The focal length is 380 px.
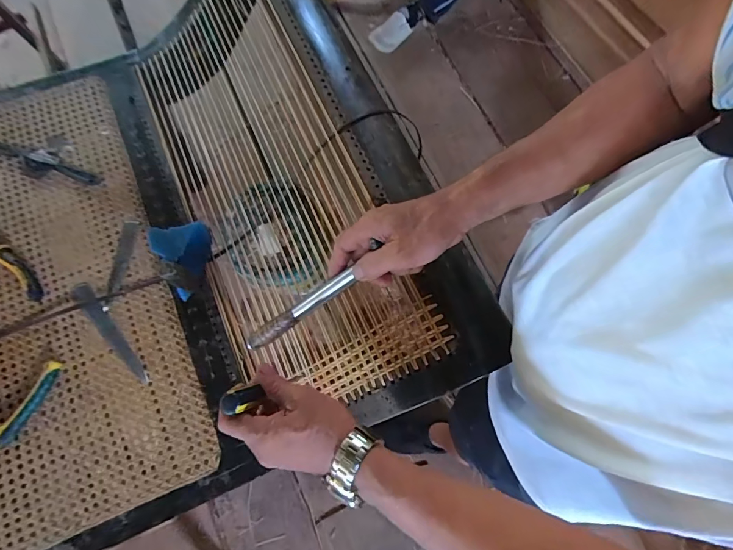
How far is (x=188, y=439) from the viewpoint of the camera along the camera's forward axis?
50.8cm

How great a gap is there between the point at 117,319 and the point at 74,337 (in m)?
0.060

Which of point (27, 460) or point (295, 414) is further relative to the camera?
point (27, 460)

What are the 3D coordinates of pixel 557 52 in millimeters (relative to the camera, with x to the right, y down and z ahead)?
(728, -848, 1465)

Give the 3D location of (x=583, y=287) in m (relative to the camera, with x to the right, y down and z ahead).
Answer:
(0.161, 0.009, 0.286)

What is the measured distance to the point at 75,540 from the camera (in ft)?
1.544

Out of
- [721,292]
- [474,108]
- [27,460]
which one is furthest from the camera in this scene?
[474,108]

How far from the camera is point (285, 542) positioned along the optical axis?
113.0cm

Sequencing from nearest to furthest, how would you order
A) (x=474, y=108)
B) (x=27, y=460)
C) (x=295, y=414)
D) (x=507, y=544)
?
1. (x=507, y=544)
2. (x=295, y=414)
3. (x=27, y=460)
4. (x=474, y=108)

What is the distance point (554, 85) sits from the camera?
1.483 metres

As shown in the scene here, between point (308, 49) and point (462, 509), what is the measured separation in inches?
22.50

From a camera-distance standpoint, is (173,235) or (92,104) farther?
(92,104)

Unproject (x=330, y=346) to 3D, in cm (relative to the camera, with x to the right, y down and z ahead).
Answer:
(-4.6, 9.1, 49.5)

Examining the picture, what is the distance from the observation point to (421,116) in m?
1.520

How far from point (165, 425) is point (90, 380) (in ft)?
0.410

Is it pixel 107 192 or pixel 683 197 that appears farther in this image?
pixel 107 192

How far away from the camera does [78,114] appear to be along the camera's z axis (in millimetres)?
658

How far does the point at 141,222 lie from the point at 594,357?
2.053ft

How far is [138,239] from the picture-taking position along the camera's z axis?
1.944 feet

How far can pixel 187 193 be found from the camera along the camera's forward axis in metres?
0.625

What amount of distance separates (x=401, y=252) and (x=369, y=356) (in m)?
0.168

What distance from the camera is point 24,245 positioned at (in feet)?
1.906

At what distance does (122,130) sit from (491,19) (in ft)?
5.015
